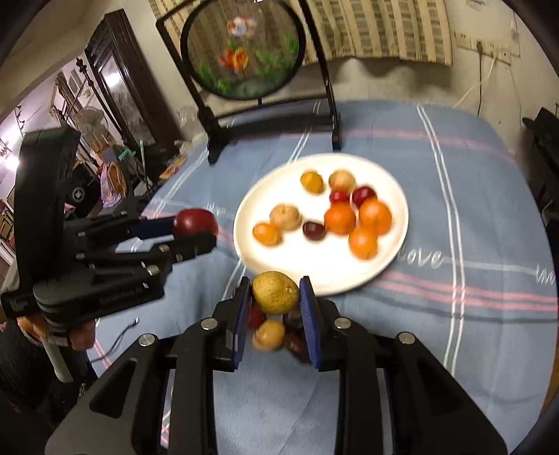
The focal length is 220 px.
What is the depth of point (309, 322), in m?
0.084
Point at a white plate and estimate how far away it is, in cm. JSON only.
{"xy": [334, 271], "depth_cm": 26.2}
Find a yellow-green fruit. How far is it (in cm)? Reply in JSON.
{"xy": [274, 291], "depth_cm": 11.0}
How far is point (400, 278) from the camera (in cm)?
22.8
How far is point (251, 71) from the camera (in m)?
0.392
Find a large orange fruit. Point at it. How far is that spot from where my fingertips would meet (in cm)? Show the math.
Where the fingertips would meet: pixel (278, 288), depth ≈ 12.9 cm
Large orange fruit: pixel (338, 217), depth ≈ 27.1 cm
Ahead = object depth - fingertip depth = 27.1 - 12.9 = 14.2 cm
Right of the fingertips ≈ 7.9 cm
Down from the fingertips ≈ -5.1 cm
Straight-line distance = √(ahead² + right² + down²) = √(14.2² + 7.9² + (-5.1)²) = 17.0 cm
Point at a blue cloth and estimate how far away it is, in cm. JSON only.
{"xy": [441, 281], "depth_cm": 20.1}
